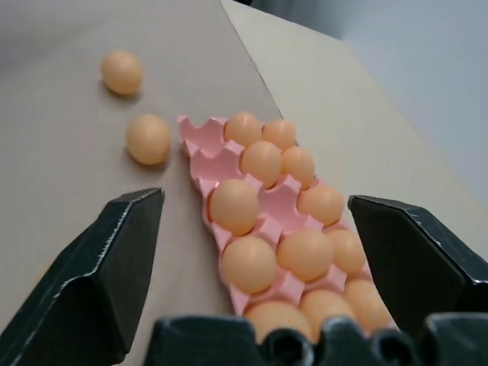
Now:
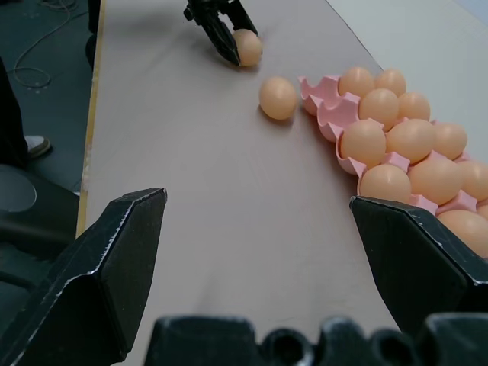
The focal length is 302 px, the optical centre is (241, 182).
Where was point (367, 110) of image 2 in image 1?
[248, 164]
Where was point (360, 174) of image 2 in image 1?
[222, 246]
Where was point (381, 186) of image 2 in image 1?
[243, 264]
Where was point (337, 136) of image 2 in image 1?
[205, 195]
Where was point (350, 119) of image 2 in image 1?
[230, 172]
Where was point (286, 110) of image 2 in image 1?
[156, 155]
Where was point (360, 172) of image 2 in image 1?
[223, 243]
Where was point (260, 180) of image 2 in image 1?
hidden
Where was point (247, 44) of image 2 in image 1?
[125, 69]
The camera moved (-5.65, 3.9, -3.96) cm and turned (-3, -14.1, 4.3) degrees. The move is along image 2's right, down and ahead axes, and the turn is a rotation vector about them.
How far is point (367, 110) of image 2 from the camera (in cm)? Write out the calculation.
Same point in image 1: (248, 164)
Lens distortion: small
Without the rotation = (248, 164) rotated by (3, 14.1, -4.3) degrees = (322, 144)
Parallax in x = 322 - 367 = -45 px
Pixels from centre = 322 - 241 = 81 px
Depth = (focal length * move right - pixels from centre * move ahead) / parallax = (302 * (-5.65) - 81 * (-3.96)) / (-45) = (-1706.3 - (-320.76)) / (-45) = -1385.54 / (-45) = 30.8 cm
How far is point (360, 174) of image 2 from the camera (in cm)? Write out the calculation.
Same point in image 1: (222, 246)
Lens distortion: small
Without the rotation = (222, 246) rotated by (3, 14.1, -4.3) degrees = (301, 229)
Parallax in x = 301 - 360 = -59 px
Pixels from centre = 301 - 241 = 60 px
Depth = (focal length * move right - pixels from centre * move ahead) / parallax = (302 * (-5.65) - 60 * (-3.96)) / (-59) = (-1706.3 - (-237.6)) / (-59) = -1468.7 / (-59) = 24.9 cm
